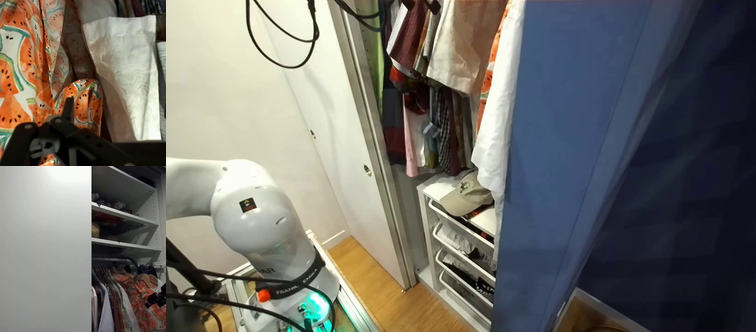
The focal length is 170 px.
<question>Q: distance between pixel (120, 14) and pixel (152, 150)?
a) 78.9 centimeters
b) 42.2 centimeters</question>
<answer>b)</answer>
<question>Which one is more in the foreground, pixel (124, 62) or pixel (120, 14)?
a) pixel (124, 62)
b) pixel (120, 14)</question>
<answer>a)</answer>
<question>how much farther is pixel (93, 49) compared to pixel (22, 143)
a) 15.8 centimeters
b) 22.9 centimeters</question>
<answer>b)</answer>
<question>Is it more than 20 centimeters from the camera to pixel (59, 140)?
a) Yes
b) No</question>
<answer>b)</answer>
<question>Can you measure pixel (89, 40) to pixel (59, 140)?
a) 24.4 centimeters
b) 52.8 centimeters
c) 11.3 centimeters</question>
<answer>a)</answer>
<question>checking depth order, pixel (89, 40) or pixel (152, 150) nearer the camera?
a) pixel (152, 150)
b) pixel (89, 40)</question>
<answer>a)</answer>
